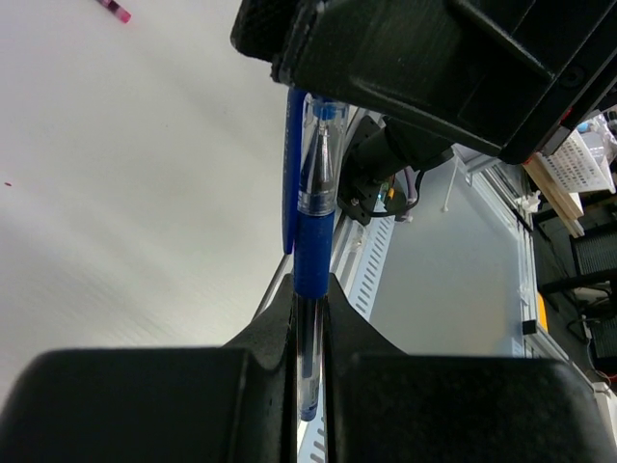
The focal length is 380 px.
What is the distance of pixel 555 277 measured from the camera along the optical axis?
11.964 feet

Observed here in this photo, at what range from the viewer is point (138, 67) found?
35.4cm

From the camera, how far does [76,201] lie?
10.92 inches

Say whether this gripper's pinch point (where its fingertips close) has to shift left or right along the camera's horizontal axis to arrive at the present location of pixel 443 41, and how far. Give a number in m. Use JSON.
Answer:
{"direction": "right", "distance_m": 0.027}

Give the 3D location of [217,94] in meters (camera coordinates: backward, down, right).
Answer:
(-0.411, -0.152, -0.105)

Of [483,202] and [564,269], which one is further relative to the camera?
[564,269]

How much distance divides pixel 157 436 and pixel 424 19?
0.071 m

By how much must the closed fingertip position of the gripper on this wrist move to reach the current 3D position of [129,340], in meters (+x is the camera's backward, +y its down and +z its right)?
(-0.120, 0.058, -0.130)

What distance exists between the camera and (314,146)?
0.265 ft

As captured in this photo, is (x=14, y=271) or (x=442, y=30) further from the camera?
(x=14, y=271)

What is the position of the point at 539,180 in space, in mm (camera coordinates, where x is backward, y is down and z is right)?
(-1008, -141, 606)

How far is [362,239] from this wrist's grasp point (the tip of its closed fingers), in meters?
0.342

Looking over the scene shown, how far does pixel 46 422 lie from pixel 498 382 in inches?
1.52

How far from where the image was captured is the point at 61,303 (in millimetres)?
249

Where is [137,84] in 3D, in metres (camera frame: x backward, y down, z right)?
(-0.347, -0.138, -0.164)

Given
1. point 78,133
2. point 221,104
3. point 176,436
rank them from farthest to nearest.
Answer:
1. point 221,104
2. point 78,133
3. point 176,436

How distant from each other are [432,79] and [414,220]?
0.534 metres

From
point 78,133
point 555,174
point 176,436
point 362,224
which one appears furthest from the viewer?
point 555,174

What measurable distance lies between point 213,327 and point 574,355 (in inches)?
152.37

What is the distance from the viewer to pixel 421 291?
0.538m

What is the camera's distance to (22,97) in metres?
0.277

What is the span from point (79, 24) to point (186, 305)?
0.867 ft

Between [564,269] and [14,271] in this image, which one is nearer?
[14,271]

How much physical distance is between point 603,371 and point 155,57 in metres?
4.408

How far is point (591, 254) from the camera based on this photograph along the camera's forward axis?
402.6 cm

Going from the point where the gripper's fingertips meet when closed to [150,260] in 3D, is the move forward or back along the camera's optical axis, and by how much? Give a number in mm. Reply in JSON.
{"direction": "forward", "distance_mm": 150}

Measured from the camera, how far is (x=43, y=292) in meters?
0.244
